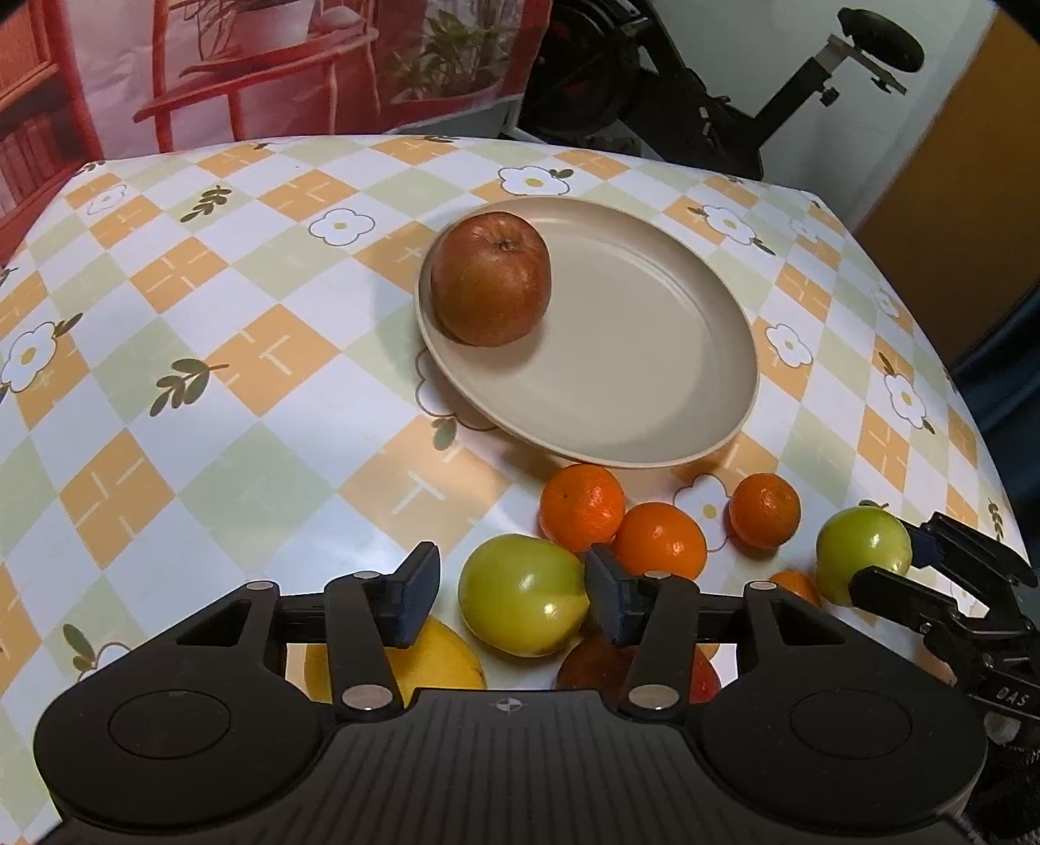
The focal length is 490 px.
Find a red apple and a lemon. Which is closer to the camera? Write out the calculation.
Red apple: at (489, 271), depth ≈ 20.8 cm
Lemon: at (439, 658), depth ≈ 13.4 cm
Depths: 13.4 < 20.8
Answer: lemon
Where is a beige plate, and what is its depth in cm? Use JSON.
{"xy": [637, 371], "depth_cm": 26.0}
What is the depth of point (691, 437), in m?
0.233
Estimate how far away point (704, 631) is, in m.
0.094
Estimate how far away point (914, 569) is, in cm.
23.1
